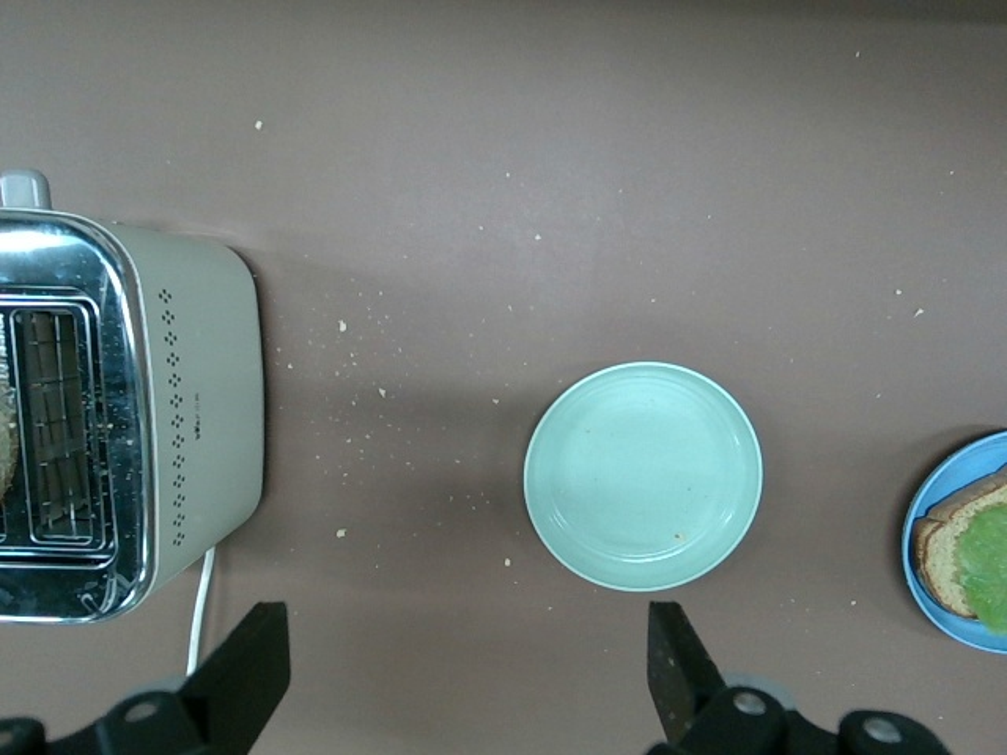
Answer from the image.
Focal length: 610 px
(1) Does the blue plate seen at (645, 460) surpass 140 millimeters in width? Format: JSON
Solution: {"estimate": true}
